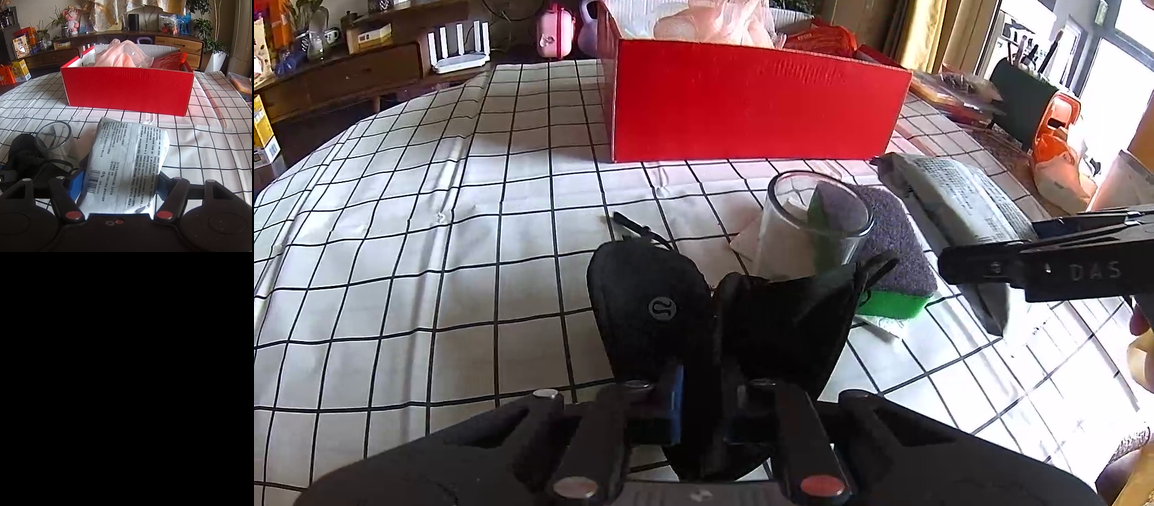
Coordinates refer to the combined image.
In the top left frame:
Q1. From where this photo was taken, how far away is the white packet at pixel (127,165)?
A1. 12.5 cm

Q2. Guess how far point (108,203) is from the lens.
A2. 11.0 cm

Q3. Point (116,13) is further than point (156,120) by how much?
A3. 106.3 cm

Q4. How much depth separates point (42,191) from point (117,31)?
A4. 141.9 cm

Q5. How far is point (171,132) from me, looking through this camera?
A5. 29.4 cm

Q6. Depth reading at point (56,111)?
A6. 35.8 cm

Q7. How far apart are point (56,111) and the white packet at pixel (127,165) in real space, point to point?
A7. 30.1 cm

